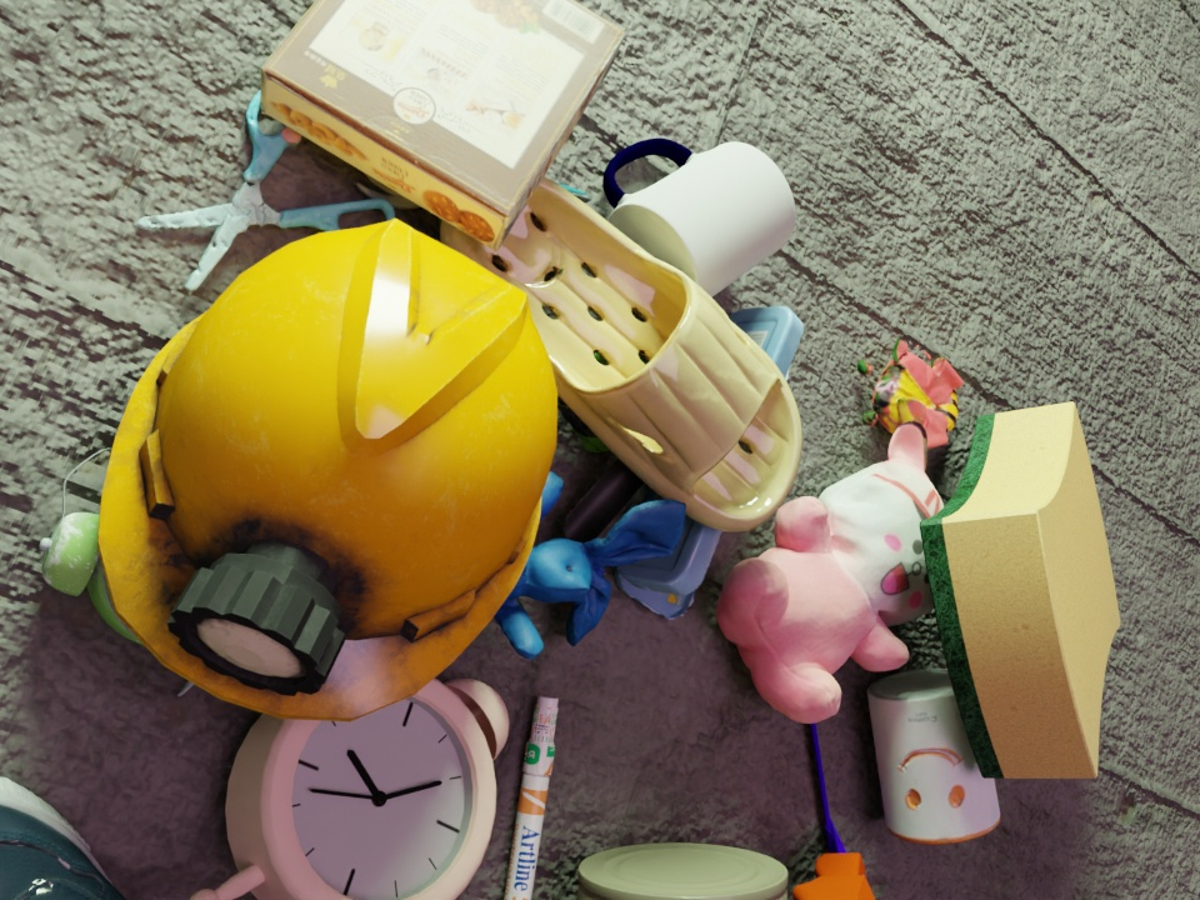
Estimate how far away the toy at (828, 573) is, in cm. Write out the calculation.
Edge pixels: (724, 636), (939, 493)
Actual span across the line of sight ≈ 17.9 cm
Span in the image = sqrt((939 - 724)^2 + (636 - 493)^2) = 258 px
Focal length ≈ 1150 px
Distance from the camera = focal length * actual span / span in the image = 1150 * 17.9 / 258 = 79.8 cm
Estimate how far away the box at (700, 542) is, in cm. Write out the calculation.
Edge pixels: (781, 306), (645, 608)
Actual span across the line of sight ≈ 21.7 cm
Span in the image = sqrt((781 - 645)^2 + (608 - 306)^2) = 331 px
Distance from the camera = focal length * actual span / span in the image = 1150 * 21.7 / 331 = 75.4 cm
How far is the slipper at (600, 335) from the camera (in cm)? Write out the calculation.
Edge pixels: (443, 223), (750, 531)
Actual span across the line of sight ≈ 24.6 cm
Span in the image = sqrt((750 - 443)^2 + (531 - 223)^2) = 435 px
Distance from the camera = focal length * actual span / span in the image = 1150 * 24.6 / 435 = 65.0 cm
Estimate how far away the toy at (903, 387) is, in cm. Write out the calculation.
Edge pixels: (858, 370), (958, 408)
Actual span across the line of sight ≈ 8.2 cm
Span in the image = sqrt((958 - 858)^2 + (408 - 370)^2) = 107 px
Distance from the camera = focal length * actual span / span in the image = 1150 * 8.2 / 107 = 88.1 cm
